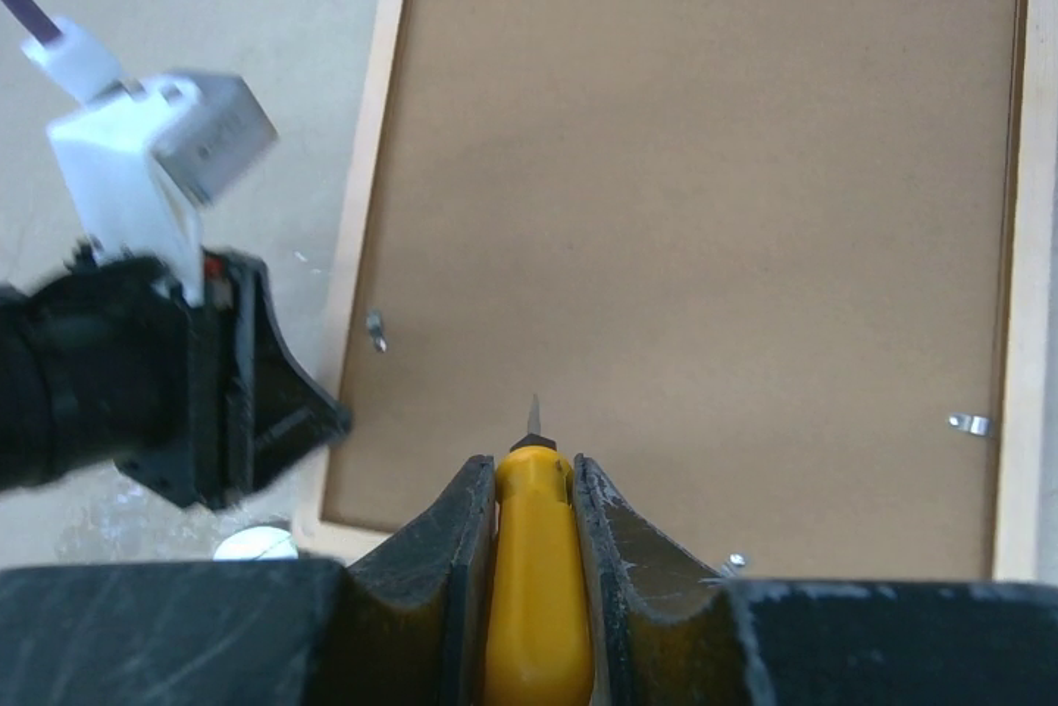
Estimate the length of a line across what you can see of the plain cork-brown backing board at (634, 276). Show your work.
True span: about 33.3 cm
Edge pixels: (358, 265), (1045, 294)
Span in the image = sqrt((1045 - 358)^2 + (294 - 265)^2) = 688 px
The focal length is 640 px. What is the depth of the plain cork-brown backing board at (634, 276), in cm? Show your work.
Depth = focal length * true span / span in the image = 640 * 33.3 / 688 = 31.0 cm
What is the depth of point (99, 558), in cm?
36.6
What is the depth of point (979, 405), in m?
0.284
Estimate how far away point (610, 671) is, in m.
0.065
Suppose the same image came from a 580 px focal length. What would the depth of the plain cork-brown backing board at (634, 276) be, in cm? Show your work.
Depth = focal length * true span / span in the image = 580 * 33.3 / 688 = 28.1 cm
